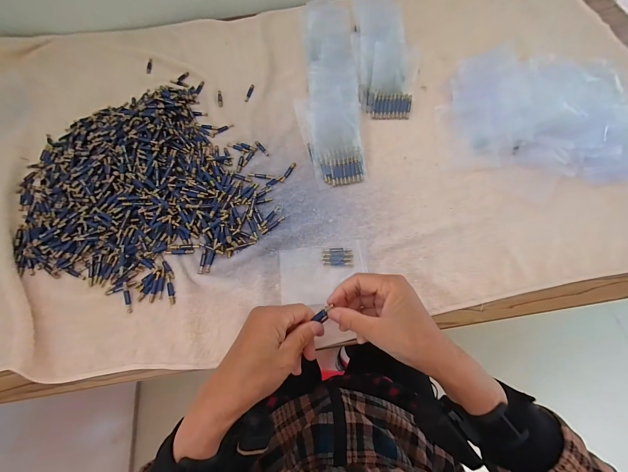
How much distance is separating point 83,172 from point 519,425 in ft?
2.014

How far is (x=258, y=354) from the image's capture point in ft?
0.771

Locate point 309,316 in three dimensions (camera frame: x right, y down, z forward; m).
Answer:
(-0.005, 0.086, 0.283)

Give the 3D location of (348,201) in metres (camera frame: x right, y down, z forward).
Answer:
(0.051, -0.051, 0.392)

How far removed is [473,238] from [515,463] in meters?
0.237

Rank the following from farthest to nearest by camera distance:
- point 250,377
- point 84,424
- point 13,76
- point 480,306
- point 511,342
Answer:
point 511,342 → point 84,424 → point 13,76 → point 480,306 → point 250,377

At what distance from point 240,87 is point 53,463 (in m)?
1.082

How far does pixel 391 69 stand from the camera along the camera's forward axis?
0.452 meters

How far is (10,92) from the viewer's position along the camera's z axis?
509 mm

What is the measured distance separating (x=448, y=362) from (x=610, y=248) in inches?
11.94

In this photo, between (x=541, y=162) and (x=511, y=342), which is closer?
(x=541, y=162)

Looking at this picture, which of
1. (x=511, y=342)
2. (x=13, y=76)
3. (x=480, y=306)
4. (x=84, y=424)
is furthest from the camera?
(x=511, y=342)

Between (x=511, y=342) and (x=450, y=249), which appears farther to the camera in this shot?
(x=511, y=342)

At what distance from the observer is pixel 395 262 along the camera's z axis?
35.1cm

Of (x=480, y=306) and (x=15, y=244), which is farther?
(x=15, y=244)

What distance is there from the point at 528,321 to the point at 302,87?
1571 millimetres

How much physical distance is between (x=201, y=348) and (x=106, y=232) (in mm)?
219

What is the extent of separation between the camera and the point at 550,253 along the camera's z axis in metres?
0.341

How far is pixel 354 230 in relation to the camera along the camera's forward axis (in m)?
0.374

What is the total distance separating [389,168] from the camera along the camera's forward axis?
410 millimetres

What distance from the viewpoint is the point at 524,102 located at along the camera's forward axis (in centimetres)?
41.3

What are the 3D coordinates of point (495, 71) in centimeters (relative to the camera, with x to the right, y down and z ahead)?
(29.5, -26.6, 43.2)

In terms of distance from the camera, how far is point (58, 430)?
0.727 meters
